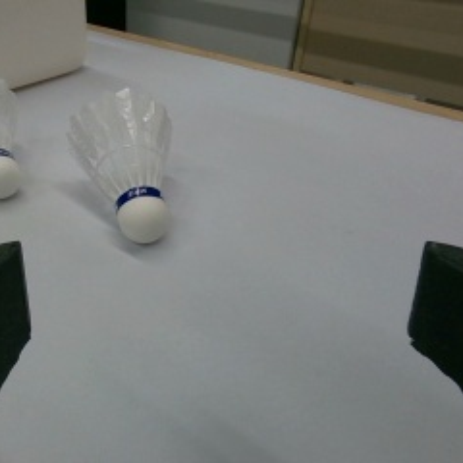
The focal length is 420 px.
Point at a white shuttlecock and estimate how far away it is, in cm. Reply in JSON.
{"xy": [120, 126], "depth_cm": 22.4}
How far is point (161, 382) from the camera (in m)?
0.155
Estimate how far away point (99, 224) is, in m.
0.231
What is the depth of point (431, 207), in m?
0.253
